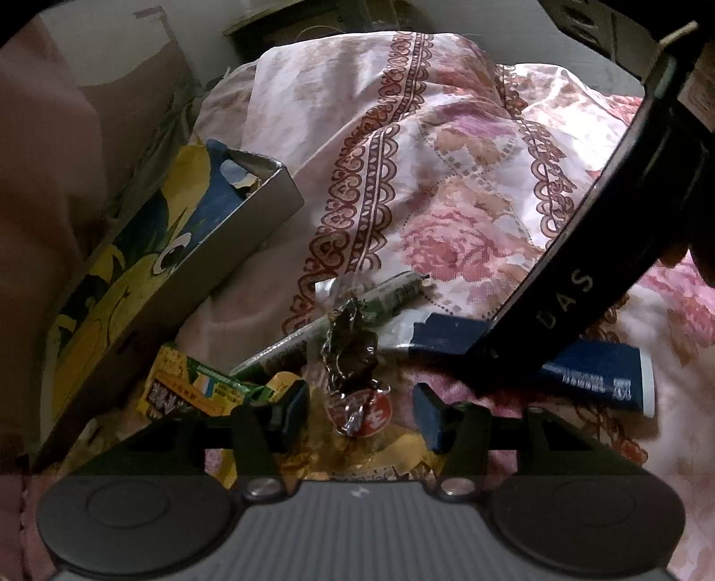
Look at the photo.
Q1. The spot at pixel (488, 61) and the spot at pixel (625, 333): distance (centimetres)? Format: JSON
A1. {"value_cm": 48.1}

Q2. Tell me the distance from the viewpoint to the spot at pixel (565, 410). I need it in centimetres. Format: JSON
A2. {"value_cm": 13.5}

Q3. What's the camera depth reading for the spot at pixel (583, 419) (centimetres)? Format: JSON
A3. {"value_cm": 12.8}

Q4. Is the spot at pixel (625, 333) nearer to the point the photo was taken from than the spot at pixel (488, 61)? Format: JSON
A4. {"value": true}

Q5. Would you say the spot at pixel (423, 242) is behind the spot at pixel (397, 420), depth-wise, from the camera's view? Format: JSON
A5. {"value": true}

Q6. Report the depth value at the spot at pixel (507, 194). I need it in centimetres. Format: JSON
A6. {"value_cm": 25.6}

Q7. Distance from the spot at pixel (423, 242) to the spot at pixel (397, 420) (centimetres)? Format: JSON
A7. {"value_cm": 14.6}

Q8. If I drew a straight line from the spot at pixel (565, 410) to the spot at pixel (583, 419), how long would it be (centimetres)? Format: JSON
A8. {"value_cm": 1.1}

